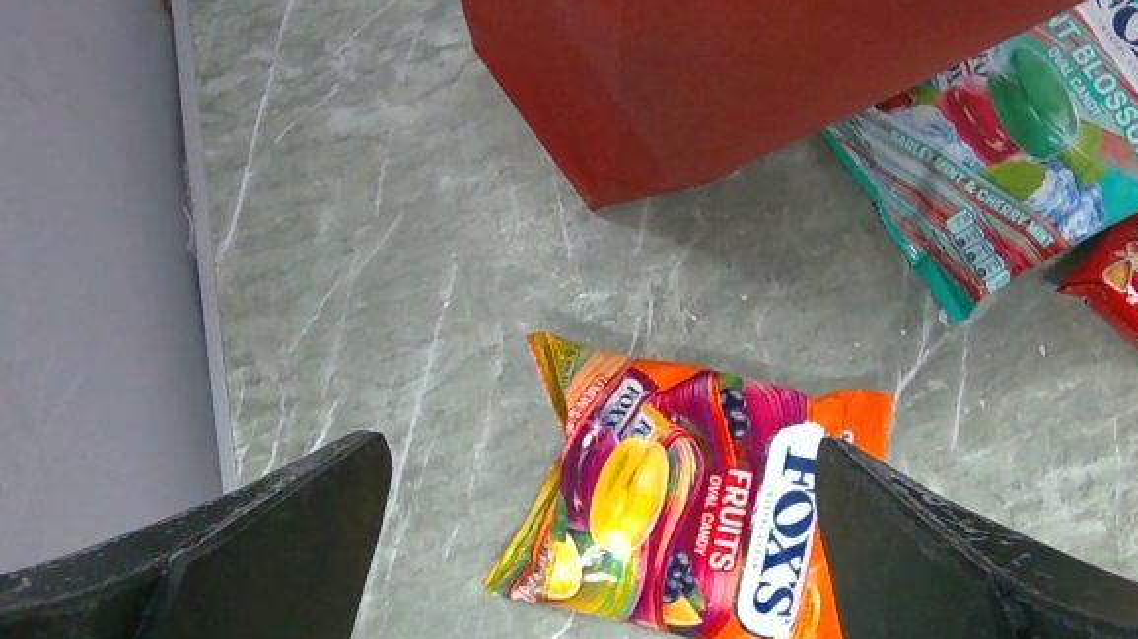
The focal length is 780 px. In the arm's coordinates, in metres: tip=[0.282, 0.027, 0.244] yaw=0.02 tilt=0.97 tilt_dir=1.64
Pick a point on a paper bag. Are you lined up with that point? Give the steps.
Paper bag: at (673, 30)
Where the gripper would land if lowered straight down: (673, 447)
Error right in the image ≈ 0.006 m
Error up in the image ≈ 0.112 m
Image right, in the arm's axes = (cos(yaw), sin(yaw)) = (cos(0.02), sin(0.02)) = (1.000, 0.020)
Image up, in the arm's axes = (-sin(yaw), cos(yaw)) = (-0.020, 1.000)
Move = error right · image right + error up · image up = 0.006 · (1.000, 0.020) + 0.112 · (-0.020, 1.000) = (0.004, 0.112) m
Target = tip + move = (0.282, 0.027) + (0.004, 0.112) = (0.286, 0.139) m
Distance to move = √(0.004² + 0.112²) = 0.112 m
Lined up (within 0.02 m)? 0.112 ≥ 0.02, so no
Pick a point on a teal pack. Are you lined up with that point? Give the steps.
Teal pack: at (1054, 135)
Where the gripper would land if lowered straight down: (673, 447)
Error right in the image ≈ 0.169 m
Error up in the image ≈ 0.138 m
Image right, in the arm's axes = (cos(yaw), sin(yaw)) = (cos(0.02), sin(0.02)) = (1.000, 0.020)
Image up, in the arm's axes = (-sin(yaw), cos(yaw)) = (-0.020, 1.000)
Move = error right · image right + error up · image up = 0.169 · (1.000, 0.020) + 0.138 · (-0.020, 1.000) = (0.166, 0.141) m
Target = tip + move = (0.282, 0.027) + (0.166, 0.141) = (0.448, 0.168) m
Distance to move = √(0.166² + 0.141²) = 0.218 m
Lined up (within 0.02 m)? 0.218 ≥ 0.02, so no
